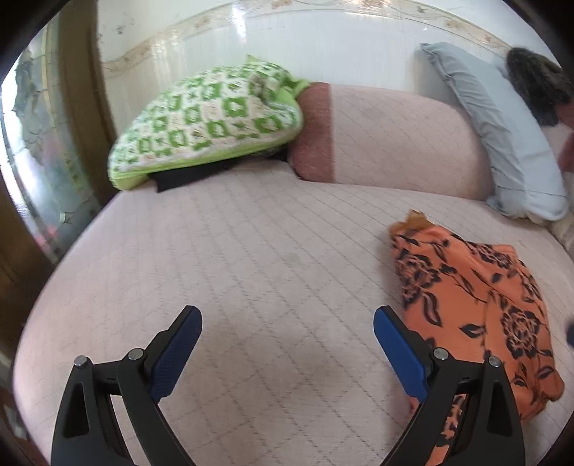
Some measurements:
Checking: how far is the pink quilted bedcover seen at 251,251 from my camera right now? Tell me briefly.
Roughly 0.306 m.
Distance, the pink quilted bedcover seen at 251,251 to the pink bolster seen at 387,136? Tell me briefly.
I'd say 0.369 m.
For this image, is the pink bolster seen at 387,136 less than 0.2 m away from the camera? (Y/N)
N.
Work out whether the point at 244,197 or the point at 115,126 is the more distant one. Tell me briefly.
The point at 115,126 is further away.
